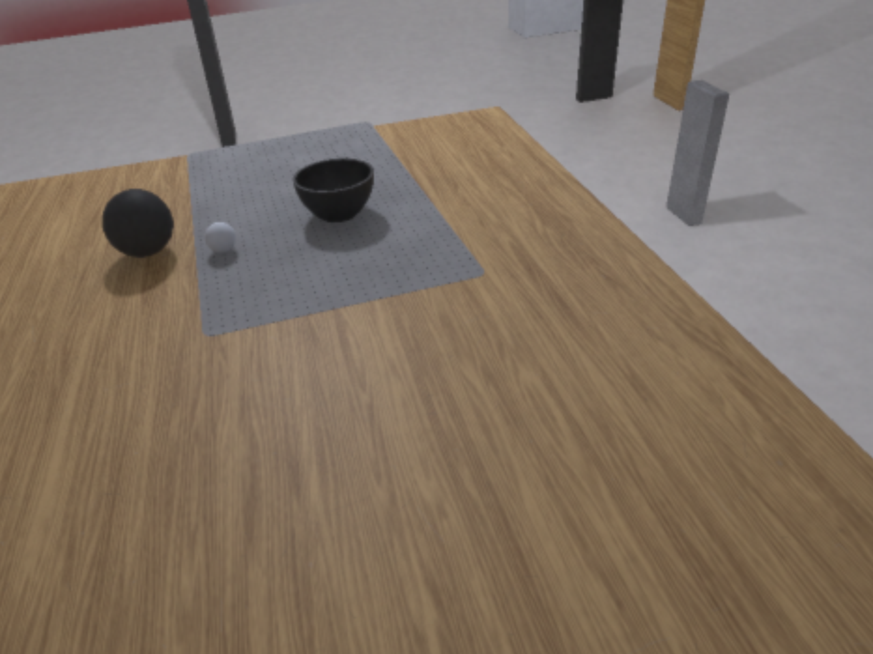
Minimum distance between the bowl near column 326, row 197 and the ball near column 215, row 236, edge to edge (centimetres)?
7.4
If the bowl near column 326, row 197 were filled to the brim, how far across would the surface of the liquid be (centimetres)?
7.7
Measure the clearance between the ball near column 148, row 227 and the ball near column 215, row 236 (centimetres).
3.4
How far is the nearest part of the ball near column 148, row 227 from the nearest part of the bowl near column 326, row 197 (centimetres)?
12.4
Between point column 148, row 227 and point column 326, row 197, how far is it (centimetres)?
17.1
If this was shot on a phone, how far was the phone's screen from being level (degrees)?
54
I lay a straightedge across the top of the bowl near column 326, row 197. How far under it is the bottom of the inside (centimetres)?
3.5
